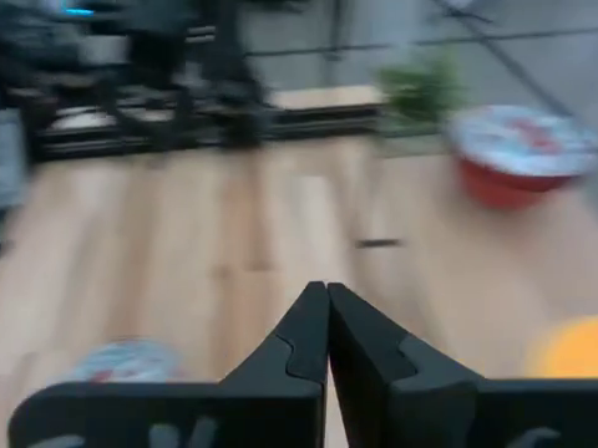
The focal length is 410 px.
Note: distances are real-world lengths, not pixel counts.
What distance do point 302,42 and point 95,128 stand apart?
8.865 feet

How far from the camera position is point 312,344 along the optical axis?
2.78 inches

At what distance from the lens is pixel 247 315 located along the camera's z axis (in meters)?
0.491

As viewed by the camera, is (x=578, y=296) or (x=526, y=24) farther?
(x=526, y=24)

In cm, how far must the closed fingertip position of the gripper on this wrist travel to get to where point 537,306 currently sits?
28.9

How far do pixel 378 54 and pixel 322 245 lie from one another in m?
2.780

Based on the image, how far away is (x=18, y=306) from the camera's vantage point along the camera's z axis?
0.500 meters

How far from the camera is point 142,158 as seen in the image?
711mm

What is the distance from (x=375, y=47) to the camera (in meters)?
3.047

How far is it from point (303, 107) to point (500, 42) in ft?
9.958

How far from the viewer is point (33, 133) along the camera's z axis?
2.231ft

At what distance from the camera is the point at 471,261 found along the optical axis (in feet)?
1.180

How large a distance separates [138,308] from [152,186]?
23.6 centimetres

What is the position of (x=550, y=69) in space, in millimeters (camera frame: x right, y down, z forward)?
(1738, -1075, 2846)

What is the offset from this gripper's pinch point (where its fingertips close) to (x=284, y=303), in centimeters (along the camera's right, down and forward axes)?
(-2.5, 7.9, 39.3)

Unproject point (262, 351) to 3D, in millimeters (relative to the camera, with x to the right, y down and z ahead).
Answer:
(-6, 21, 68)

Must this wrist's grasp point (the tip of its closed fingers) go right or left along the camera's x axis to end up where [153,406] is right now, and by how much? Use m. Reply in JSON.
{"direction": "left", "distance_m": 0.020}

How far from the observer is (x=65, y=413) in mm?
36

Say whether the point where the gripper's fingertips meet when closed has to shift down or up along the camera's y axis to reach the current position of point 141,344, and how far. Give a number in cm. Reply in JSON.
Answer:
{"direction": "down", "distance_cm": 10.6}

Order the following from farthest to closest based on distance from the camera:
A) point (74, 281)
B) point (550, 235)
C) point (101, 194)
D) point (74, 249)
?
1. point (101, 194)
2. point (74, 249)
3. point (74, 281)
4. point (550, 235)

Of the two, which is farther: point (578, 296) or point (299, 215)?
point (299, 215)

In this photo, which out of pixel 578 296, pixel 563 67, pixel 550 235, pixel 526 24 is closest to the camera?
pixel 578 296

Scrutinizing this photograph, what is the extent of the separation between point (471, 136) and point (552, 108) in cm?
259.1

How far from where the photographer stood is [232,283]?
1.719 ft

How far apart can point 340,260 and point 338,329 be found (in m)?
0.466

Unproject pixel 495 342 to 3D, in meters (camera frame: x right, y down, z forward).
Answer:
(0.147, 0.089, 0.307)

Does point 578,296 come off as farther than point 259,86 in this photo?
No
